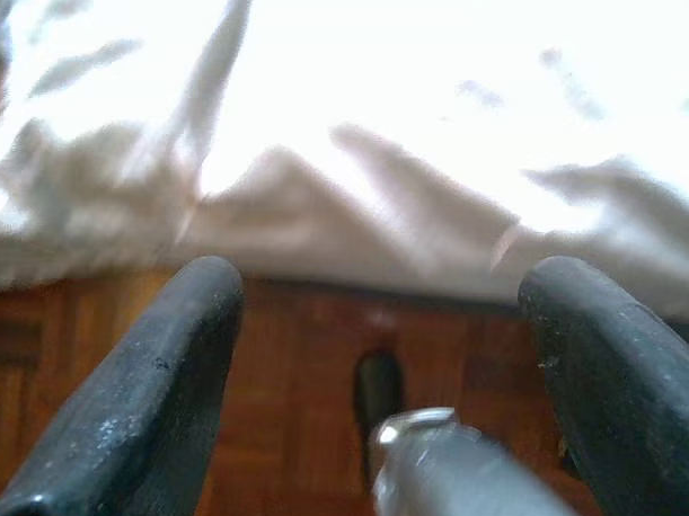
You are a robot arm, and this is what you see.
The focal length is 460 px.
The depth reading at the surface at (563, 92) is 0.21 m.
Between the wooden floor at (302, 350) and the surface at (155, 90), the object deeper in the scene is the wooden floor at (302, 350).
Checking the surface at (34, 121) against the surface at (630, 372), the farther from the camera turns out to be the surface at (34, 121).
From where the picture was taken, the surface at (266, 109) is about 0.21 m away.
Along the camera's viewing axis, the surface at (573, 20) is 0.21 m out.
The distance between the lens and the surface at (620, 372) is 0.07 m.
